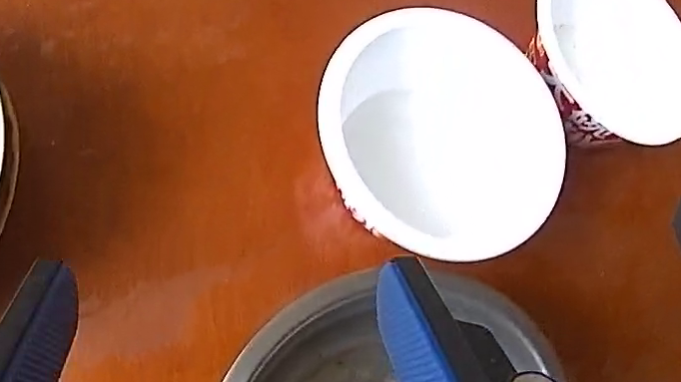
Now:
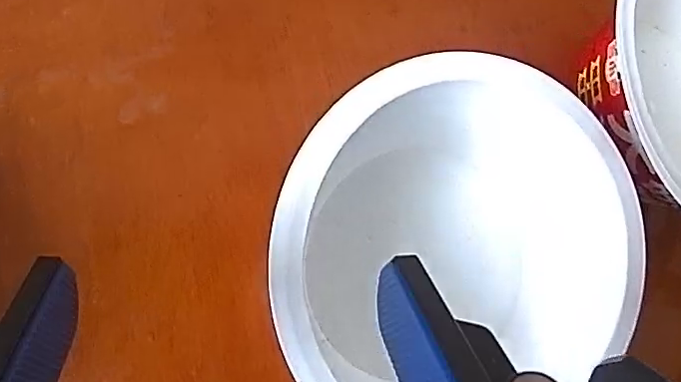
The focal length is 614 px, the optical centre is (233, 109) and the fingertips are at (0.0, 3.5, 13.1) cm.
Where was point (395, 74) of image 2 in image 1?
[382, 20]
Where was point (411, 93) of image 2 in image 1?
[394, 32]
